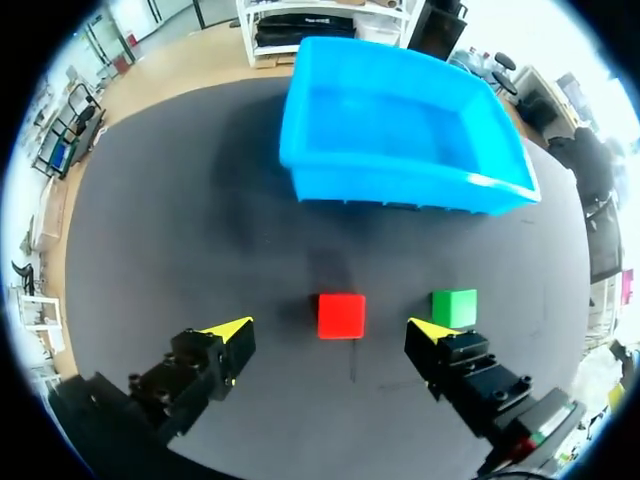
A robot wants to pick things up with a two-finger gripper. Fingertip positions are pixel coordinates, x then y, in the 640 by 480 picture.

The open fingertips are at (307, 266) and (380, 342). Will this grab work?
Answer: Yes

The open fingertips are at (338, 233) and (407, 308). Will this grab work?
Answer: No

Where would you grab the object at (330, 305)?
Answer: [[302, 311], [371, 312]]

